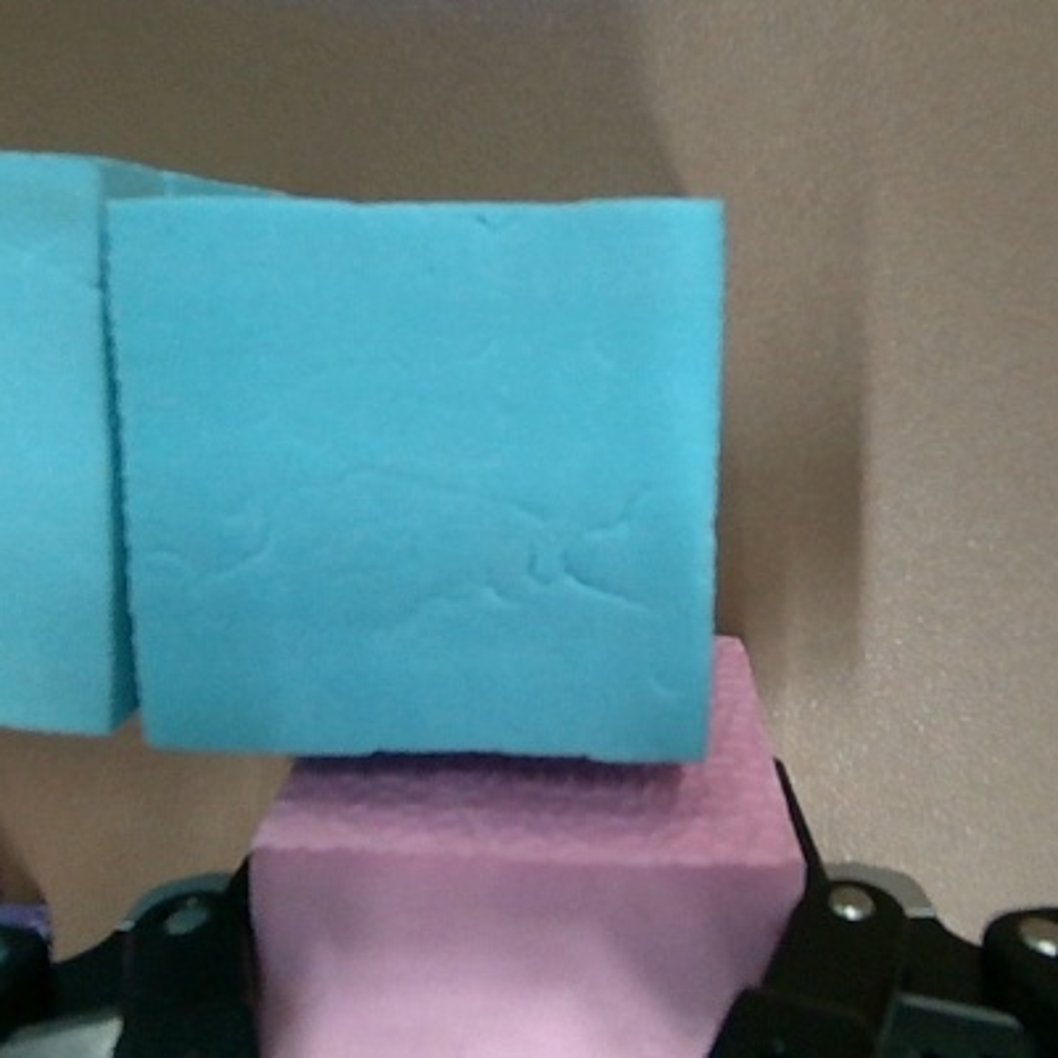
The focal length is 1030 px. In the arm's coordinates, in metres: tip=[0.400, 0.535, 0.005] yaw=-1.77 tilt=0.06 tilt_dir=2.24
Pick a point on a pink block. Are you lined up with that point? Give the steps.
Pink block: at (463, 906)
Where the gripper would land: (545, 800)
Error right in the picture ~ -0.004 m
Error up in the picture ~ 0.018 m (as if seen from straight overhead; perspective puts the point's pixel below the landing spot)
Picture right, in the arm's axes = (cos(yaw), sin(yaw)) = (cos(-1.77), sin(-1.77)) = (-0.198, -0.980)
Picture up, in the arm's axes = (-sin(yaw), cos(yaw)) = (0.980, -0.198)
Move = error right * picture right + error up * picture up = -0.004 * (-0.198, -0.980) + 0.018 * (0.980, -0.198) = (0.018, 0.000) m
Target = tip + move = (0.400, 0.535) + (0.018, 0.000) = (0.418, 0.535) m
Length of the move = sqrt(0.018**2 + 0.000**2) = 0.018 m
Lined up (within 0.02 m)? 0.018 < 0.02, so yes
